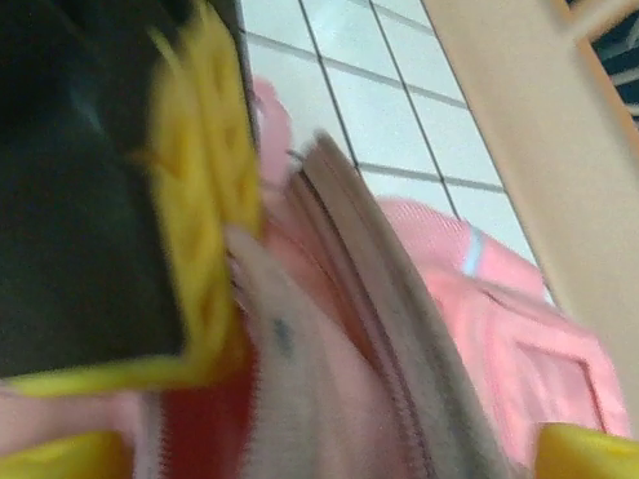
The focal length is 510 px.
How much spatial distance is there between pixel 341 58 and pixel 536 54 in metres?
0.221

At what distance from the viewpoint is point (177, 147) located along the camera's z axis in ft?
0.233

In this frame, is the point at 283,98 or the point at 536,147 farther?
the point at 536,147

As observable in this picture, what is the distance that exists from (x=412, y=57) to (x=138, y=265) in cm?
49.6

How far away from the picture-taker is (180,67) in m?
0.074

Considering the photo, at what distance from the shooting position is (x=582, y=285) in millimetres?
468

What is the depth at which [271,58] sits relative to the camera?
371 mm

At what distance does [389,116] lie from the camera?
43.1 cm

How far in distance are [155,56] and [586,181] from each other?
1.603 feet

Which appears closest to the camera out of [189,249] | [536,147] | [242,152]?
[189,249]

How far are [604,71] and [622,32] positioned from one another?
0.112ft

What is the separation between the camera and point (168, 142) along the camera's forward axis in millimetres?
69

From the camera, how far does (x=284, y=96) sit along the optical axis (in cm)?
36.0

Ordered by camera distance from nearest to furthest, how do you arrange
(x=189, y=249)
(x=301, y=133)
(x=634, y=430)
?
1. (x=189, y=249)
2. (x=301, y=133)
3. (x=634, y=430)

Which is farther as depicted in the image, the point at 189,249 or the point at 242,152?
the point at 242,152

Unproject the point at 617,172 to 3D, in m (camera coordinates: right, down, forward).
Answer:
(0.265, -0.059, 0.457)

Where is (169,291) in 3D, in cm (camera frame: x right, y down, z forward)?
(-2.0, 0.7, 6.8)

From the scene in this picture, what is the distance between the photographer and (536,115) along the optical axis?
1.687 ft

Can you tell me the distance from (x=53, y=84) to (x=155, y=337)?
3.6 cm

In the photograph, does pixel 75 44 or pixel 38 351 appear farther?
pixel 38 351

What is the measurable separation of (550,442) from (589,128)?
1.525 ft

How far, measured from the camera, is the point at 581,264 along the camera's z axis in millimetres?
472

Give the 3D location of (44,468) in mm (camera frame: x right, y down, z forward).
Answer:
(-41, 34, 73)
